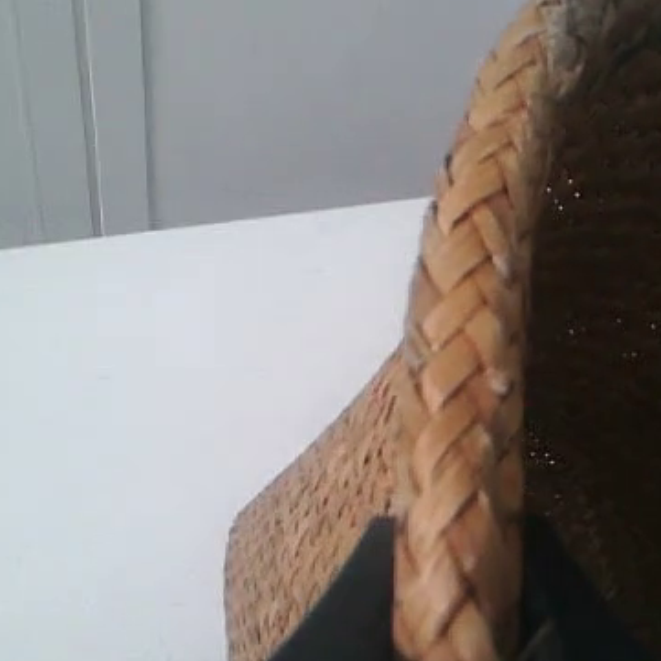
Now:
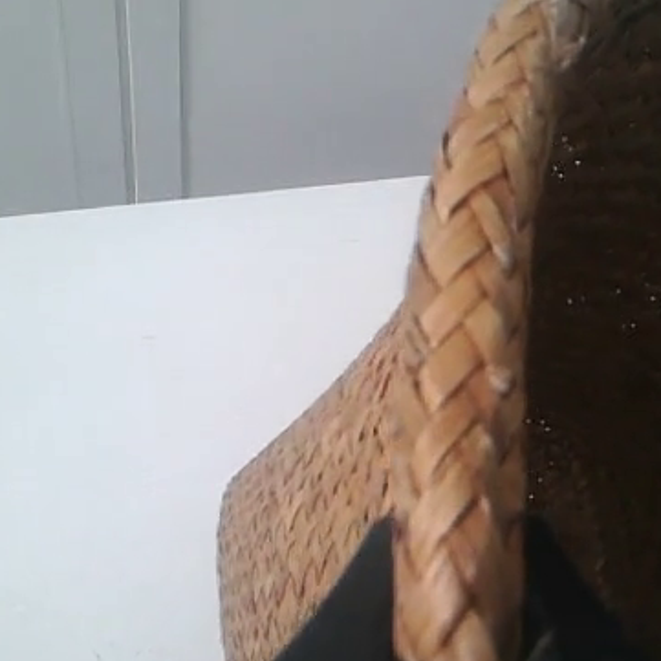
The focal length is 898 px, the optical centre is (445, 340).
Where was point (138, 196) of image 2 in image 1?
[104, 228]
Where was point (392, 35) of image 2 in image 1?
[361, 59]
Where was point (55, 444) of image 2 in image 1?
[2, 496]
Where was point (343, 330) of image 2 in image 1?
[309, 364]
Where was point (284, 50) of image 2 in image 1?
[250, 76]
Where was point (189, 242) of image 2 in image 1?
[148, 276]
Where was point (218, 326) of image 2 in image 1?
[178, 364]
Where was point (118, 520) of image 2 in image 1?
[67, 577]
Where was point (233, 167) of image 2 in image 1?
[202, 196]
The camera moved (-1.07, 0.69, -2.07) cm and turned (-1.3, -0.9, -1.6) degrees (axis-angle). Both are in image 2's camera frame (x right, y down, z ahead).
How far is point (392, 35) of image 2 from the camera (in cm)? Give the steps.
In image 1: (361, 59)
Lens distortion: small
Corrected for the turn = (361, 59) rotated by (1.3, 0.9, 1.6) degrees = (383, 35)
Parallax in x = 383 - 392 = -9 px, too small to triangulate
Depth by eye: about 105.6 cm
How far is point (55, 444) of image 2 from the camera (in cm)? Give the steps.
In image 1: (2, 496)
Lens distortion: small
Corrected for the turn = (2, 496) rotated by (1.3, 0.9, 1.6) degrees = (17, 462)
Parallax in x = 17 - 55 = -38 px
Pixels from centre = 17 - 445 = -428 px
Depth = (focal length * move right - pixels from centre * move ahead) / parallax = (898 * (-1.07) - (-428) * (-2.07)) / (-38) = (-960.86 - 885.96) / (-38) = -1846.82 / (-38) = 48.6 cm
